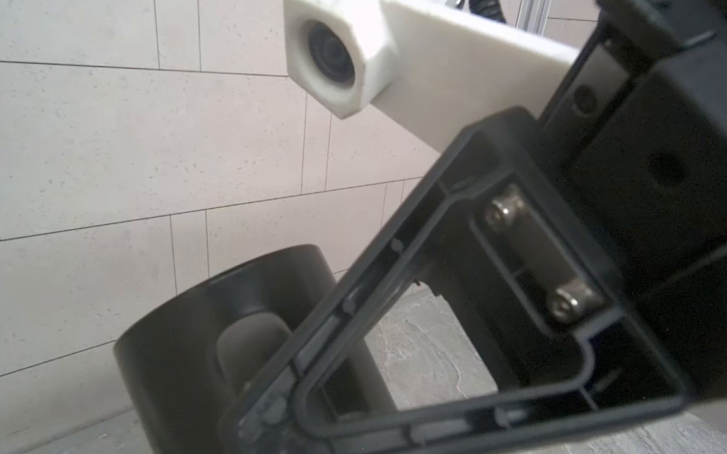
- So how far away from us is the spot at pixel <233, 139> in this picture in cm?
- Approx. 46.1 cm.
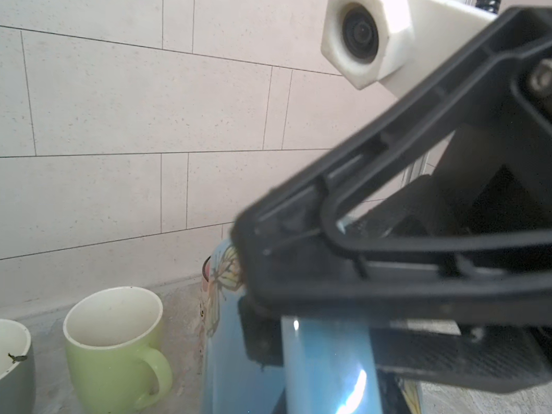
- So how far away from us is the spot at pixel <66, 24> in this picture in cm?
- Approx. 43.0 cm.
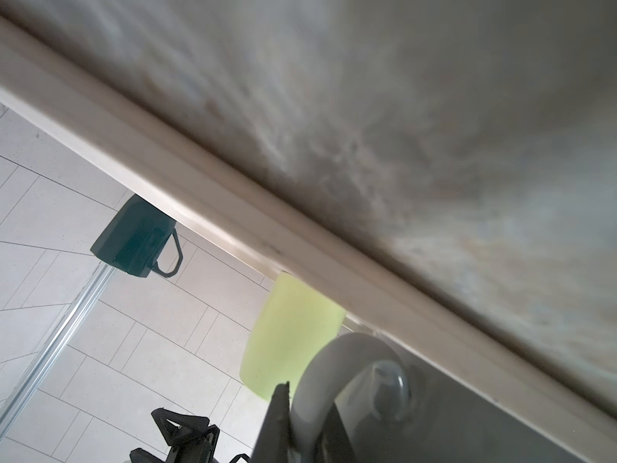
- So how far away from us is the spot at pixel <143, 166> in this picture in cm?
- Approx. 5.6 cm.
